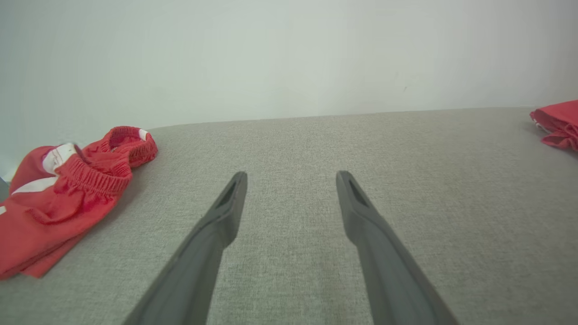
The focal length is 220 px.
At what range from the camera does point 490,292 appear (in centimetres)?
13.2

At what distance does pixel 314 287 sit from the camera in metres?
0.144

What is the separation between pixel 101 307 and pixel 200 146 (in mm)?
216

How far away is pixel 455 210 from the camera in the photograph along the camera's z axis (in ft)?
0.593

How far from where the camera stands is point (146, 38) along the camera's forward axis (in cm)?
45.4

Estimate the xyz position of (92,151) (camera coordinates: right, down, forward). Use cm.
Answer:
(-27.2, -2.9, 29.0)

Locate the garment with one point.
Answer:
(557, 122)

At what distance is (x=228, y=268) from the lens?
0.159 metres

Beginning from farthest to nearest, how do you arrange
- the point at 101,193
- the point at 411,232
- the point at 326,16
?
the point at 326,16
the point at 101,193
the point at 411,232

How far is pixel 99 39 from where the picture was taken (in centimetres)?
45.3

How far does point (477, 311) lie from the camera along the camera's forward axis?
12.6cm

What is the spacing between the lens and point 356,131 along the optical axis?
0.309m

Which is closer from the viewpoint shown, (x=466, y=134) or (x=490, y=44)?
(x=466, y=134)

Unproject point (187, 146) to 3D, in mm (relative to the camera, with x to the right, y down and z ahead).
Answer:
(-150, -39, 317)

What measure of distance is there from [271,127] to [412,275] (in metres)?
0.312

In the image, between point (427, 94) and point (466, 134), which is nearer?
point (466, 134)

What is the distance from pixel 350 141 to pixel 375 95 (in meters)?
0.300

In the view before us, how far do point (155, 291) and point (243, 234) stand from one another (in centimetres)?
12.7
